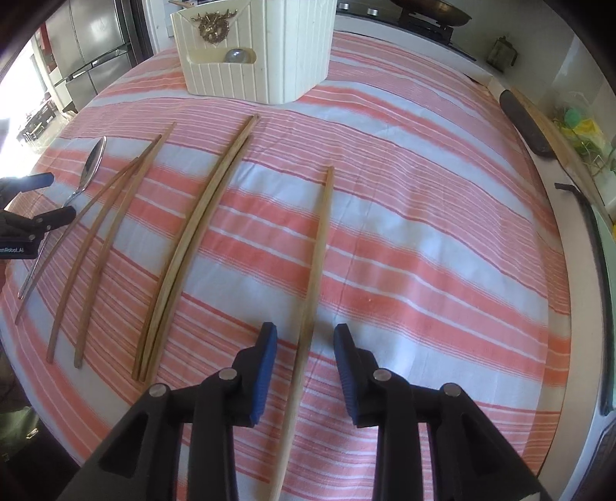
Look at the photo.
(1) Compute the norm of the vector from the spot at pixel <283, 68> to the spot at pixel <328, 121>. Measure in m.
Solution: Approximately 0.071 metres.
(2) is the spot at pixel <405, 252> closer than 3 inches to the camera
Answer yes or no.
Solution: no
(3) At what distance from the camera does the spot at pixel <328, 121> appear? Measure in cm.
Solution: Roughly 19.2 centimetres.
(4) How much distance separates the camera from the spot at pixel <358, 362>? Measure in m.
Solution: Estimated at 0.087 metres.
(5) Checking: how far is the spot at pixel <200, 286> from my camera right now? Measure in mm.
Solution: The spot at pixel <200, 286> sits about 131 millimetres away.
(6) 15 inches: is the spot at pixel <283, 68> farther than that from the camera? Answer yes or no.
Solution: no
